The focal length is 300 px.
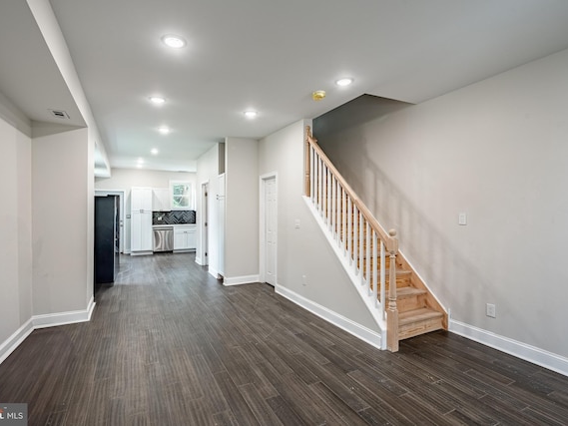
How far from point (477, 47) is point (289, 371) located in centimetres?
305

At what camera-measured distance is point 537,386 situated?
2.29 metres

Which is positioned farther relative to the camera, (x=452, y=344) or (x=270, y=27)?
(x=452, y=344)

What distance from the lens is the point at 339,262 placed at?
3.48 meters

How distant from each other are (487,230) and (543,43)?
1636mm

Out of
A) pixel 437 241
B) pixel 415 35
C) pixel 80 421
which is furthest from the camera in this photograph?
pixel 437 241

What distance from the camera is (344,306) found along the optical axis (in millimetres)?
3386

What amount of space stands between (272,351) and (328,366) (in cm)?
57

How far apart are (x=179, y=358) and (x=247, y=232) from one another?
2953 millimetres

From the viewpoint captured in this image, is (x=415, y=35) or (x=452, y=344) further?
(x=452, y=344)

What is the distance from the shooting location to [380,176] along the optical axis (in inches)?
165

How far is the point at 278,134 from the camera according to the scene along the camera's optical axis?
4.88 m

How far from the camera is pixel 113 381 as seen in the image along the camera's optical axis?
2288 millimetres

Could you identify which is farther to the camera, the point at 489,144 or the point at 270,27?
the point at 489,144

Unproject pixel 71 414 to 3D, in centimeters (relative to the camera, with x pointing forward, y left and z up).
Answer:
(189, 139, -132)

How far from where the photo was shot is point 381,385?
7.45ft

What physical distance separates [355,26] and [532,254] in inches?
97.6

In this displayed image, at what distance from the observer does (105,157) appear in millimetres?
6280

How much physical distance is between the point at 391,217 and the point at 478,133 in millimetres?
1394

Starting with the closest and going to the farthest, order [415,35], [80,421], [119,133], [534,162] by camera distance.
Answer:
[80,421]
[415,35]
[534,162]
[119,133]

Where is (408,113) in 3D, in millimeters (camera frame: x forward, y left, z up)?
(3762, -1571, 1260)

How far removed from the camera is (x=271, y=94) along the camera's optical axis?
332 cm

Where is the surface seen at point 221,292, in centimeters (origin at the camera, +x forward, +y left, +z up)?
(480, 103, -131)
